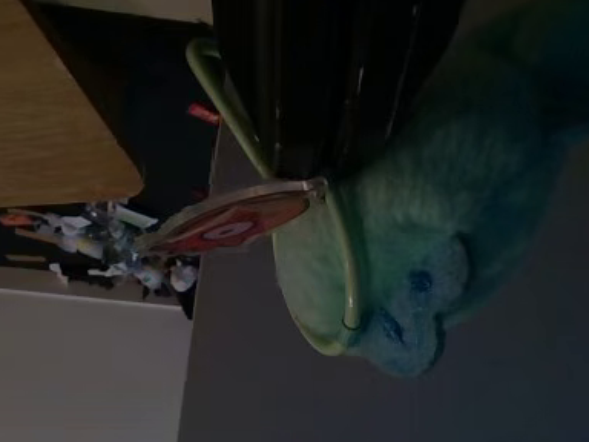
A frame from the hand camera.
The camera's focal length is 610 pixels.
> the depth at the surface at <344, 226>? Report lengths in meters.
0.105 meters
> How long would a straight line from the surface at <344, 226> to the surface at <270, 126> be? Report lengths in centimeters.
2.4 centimeters
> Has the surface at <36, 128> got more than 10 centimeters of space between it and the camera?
Yes
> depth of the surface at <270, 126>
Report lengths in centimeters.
9.1 centimeters
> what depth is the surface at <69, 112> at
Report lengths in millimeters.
295 millimeters
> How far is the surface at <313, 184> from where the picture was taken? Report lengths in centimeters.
10.5 centimeters
